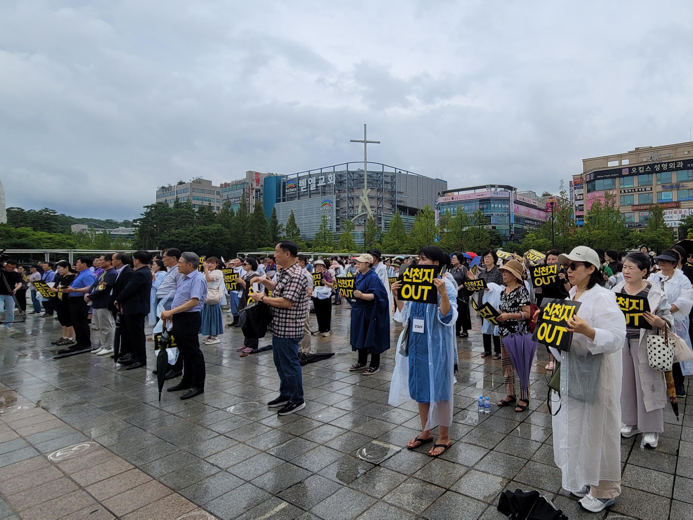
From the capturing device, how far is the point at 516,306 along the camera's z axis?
4.89 metres

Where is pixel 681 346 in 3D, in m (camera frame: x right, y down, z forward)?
(3.16, 0.81, 3.88)

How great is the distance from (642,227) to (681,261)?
280 ft

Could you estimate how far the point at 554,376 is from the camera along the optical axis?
3138 mm

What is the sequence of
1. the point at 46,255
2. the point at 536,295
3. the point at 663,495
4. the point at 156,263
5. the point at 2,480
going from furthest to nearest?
1. the point at 46,255
2. the point at 156,263
3. the point at 536,295
4. the point at 2,480
5. the point at 663,495

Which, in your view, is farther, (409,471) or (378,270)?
(378,270)

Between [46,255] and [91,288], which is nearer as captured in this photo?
[91,288]

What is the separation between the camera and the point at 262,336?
5.12 m

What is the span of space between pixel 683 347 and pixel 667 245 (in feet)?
171

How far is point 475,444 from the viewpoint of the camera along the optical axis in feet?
13.6

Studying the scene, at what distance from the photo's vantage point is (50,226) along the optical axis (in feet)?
196

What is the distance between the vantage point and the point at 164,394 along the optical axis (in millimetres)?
6008

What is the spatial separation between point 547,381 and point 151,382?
586cm

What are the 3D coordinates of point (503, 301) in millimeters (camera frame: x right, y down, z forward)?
(1898, 501, 5046)

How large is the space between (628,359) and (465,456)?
1.87 m

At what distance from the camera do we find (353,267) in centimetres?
1503

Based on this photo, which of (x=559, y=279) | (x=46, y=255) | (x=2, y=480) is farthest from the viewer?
(x=46, y=255)

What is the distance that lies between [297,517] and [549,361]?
5415 mm

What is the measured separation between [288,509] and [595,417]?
2.32 meters

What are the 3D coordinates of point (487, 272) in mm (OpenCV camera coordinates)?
(2582, 223, 7684)

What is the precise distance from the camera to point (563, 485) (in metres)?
3.03

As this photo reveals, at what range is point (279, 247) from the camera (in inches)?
199

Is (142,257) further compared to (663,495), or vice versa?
(142,257)
